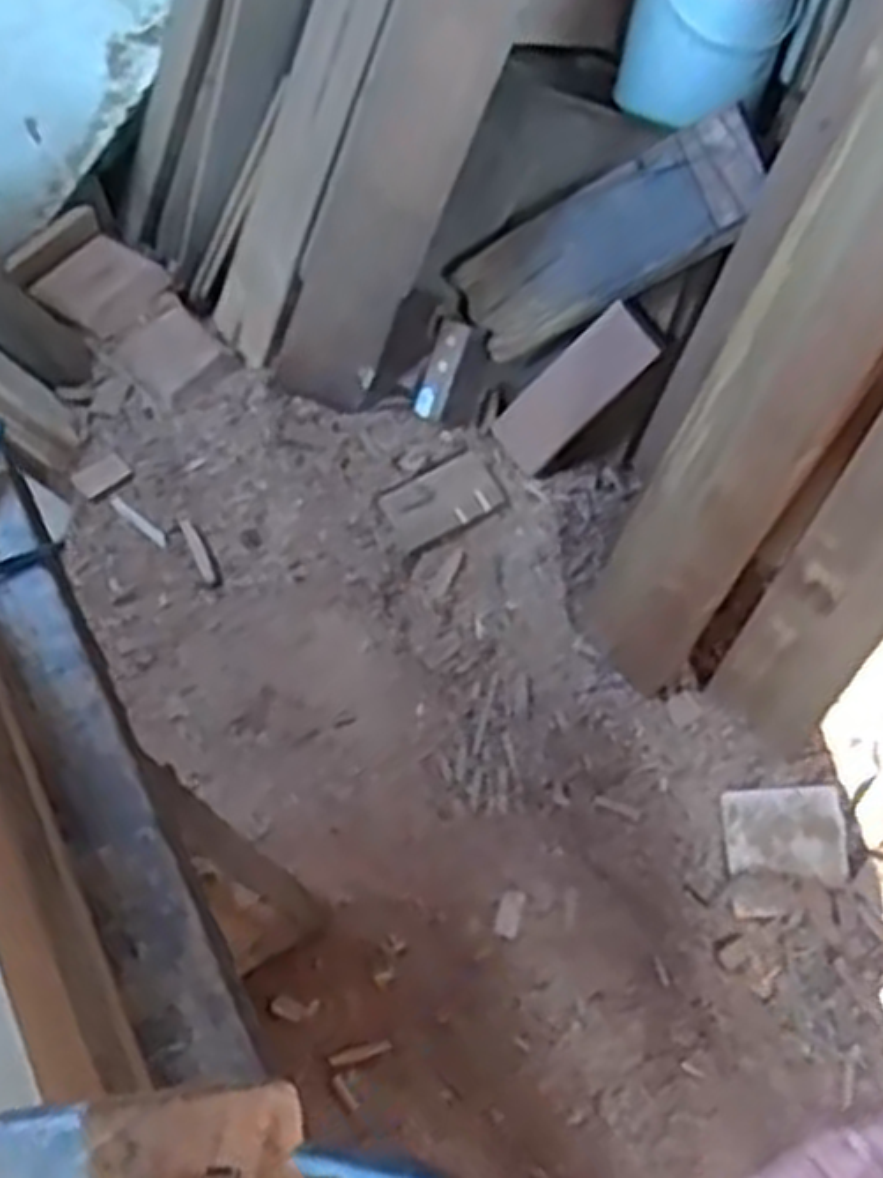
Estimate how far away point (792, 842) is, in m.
1.454
